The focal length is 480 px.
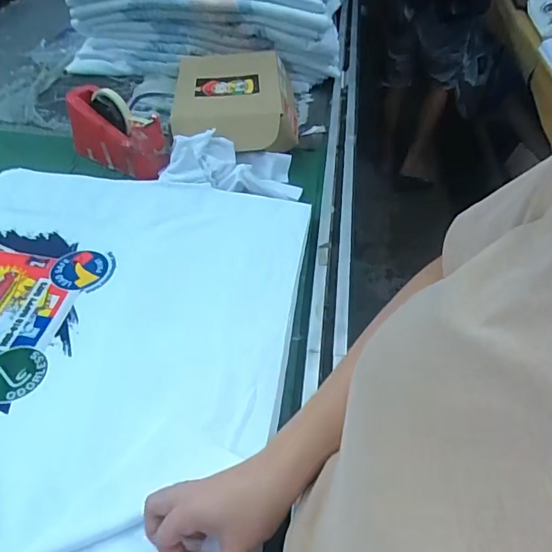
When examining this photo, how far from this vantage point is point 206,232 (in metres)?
0.724

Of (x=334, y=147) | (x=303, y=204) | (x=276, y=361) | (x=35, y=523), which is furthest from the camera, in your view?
(x=334, y=147)

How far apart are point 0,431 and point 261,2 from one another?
87.1cm

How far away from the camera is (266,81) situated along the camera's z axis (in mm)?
947

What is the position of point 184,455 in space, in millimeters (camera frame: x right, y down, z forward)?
(-91, 179, 477)

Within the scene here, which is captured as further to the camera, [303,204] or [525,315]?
[303,204]

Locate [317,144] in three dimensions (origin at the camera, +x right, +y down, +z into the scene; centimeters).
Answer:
(8.2, -26.0, 95.3)

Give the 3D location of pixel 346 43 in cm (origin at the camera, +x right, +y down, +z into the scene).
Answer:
(18.5, -60.8, 125.7)

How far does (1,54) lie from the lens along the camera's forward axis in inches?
43.42

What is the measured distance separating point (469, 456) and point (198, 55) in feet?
3.348

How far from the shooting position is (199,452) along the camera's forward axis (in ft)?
1.577

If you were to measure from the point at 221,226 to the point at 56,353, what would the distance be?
295 millimetres

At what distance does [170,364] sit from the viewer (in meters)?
0.567

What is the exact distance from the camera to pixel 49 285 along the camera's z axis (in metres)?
0.623

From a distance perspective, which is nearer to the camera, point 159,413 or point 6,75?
point 159,413

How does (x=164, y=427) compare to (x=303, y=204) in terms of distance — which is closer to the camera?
(x=164, y=427)

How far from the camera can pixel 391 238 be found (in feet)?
6.468

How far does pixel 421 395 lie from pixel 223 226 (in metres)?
0.547

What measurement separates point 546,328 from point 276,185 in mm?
677

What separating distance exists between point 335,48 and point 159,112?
41.1cm

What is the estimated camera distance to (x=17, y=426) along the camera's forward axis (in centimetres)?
48.6

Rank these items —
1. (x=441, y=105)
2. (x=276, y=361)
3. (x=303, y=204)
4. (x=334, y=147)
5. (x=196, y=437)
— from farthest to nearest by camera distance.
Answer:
(x=441, y=105), (x=334, y=147), (x=303, y=204), (x=276, y=361), (x=196, y=437)

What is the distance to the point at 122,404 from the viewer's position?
0.520 meters
